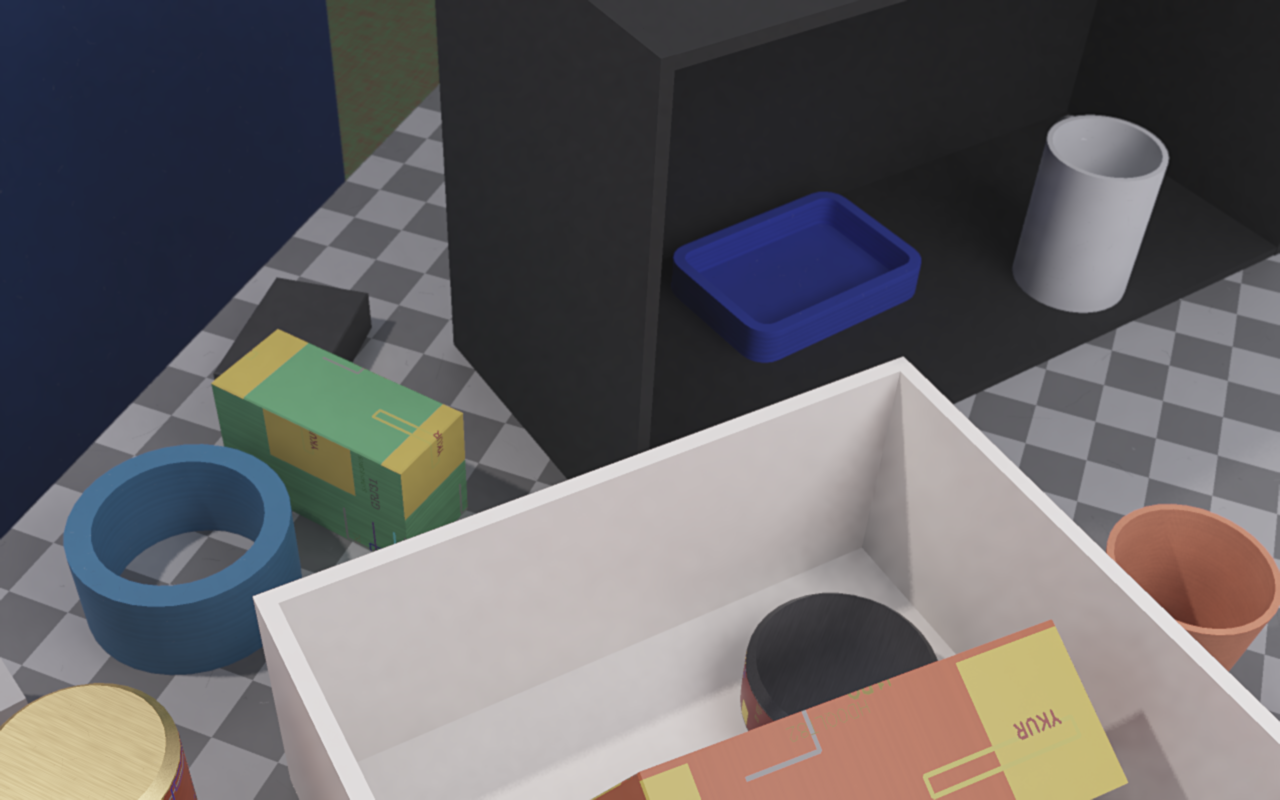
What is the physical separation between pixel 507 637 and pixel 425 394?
0.702 feet

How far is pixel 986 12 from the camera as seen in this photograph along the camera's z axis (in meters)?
0.929

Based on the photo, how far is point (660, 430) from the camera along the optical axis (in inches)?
30.95

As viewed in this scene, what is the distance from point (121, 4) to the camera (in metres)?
1.040

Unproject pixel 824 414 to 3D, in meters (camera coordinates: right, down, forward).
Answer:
(0.081, 0.006, 0.648)

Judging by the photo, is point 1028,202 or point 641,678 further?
point 1028,202

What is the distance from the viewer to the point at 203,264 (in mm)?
1233

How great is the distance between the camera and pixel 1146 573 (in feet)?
2.202

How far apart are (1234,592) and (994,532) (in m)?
0.115

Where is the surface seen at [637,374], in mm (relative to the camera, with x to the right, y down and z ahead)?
(-1, -11, 653)

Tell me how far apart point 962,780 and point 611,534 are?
0.601ft

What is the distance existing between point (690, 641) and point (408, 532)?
14.2cm

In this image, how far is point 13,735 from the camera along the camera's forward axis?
49.6cm

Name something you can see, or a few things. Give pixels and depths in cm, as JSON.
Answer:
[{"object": "tray", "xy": [794, 275], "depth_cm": 88.5}]

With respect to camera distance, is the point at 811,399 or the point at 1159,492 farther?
the point at 1159,492

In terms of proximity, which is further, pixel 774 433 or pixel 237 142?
pixel 237 142

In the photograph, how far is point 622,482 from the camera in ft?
1.985

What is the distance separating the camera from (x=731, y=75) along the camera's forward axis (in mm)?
836
